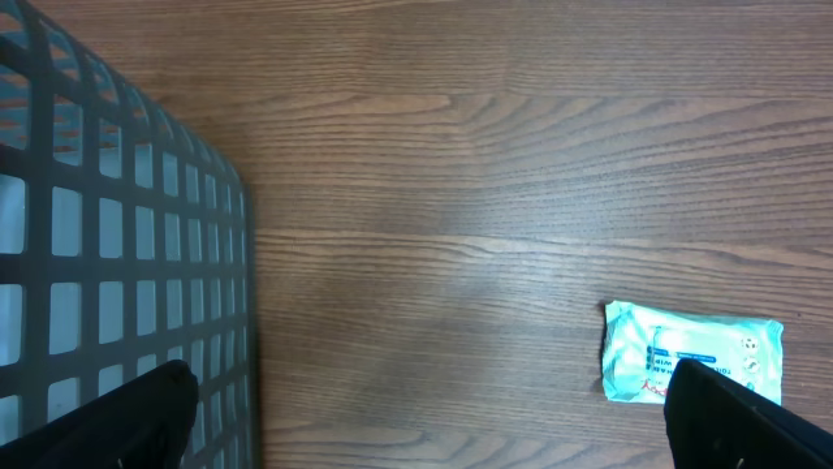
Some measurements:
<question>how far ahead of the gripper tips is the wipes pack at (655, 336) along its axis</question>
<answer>17.9 cm</answer>
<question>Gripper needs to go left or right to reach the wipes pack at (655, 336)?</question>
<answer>right</answer>
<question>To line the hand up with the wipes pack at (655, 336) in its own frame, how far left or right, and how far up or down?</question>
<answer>17.7 cm right, then 13.4 cm down</answer>
